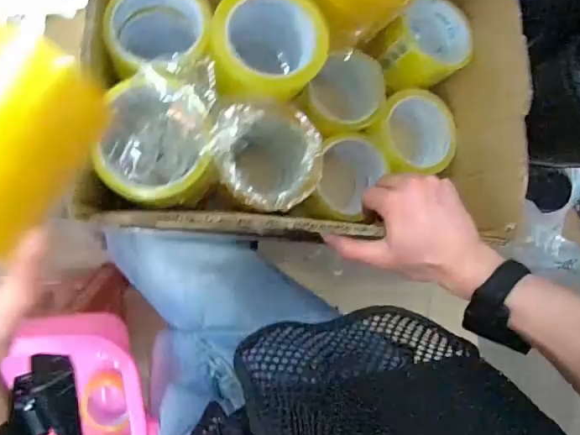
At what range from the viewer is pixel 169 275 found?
58.4 centimetres

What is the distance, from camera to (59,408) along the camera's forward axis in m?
0.289

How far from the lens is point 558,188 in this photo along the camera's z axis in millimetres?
624

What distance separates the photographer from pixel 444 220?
15.77 inches

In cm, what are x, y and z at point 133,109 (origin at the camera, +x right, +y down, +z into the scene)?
(-10.8, -7.8, 35.2)

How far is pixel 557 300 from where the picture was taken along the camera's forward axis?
324 millimetres

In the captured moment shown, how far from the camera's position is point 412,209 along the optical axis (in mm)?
402

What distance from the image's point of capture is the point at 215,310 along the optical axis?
54.6 cm

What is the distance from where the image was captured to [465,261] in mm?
397

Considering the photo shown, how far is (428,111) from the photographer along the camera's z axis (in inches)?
22.74
